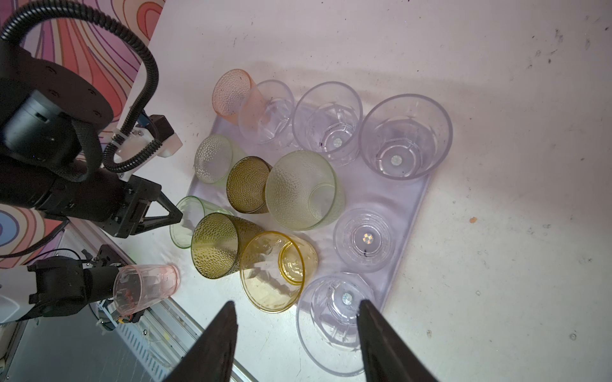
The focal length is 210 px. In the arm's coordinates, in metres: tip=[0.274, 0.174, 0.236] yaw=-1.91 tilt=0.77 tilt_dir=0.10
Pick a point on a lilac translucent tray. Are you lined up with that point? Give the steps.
Lilac translucent tray: pixel (392, 198)
Going straight down, the gripper lands at: (352, 263)
Error right in the picture ≈ 0.057 m
Error up in the picture ≈ 0.079 m
Picture right, in the arm's axes = (cos(yaw), sin(yaw)) = (cos(-1.91), sin(-1.91)) = (-0.333, -0.943)
Picture up, in the arm's axes = (-sin(yaw), cos(yaw)) = (0.943, -0.333)
Move = error right · picture right + error up · picture up = 0.057 · (-0.333, -0.943) + 0.079 · (0.943, -0.333) = (0.056, -0.080) m
New position = tip + move = (0.274, 0.174) + (0.056, -0.080) = (0.330, 0.094) m
Length of the move = √(0.056² + (-0.080)²) = 0.098 m
Lined up (within 0.02 m)? 0.098 ≥ 0.02, so no
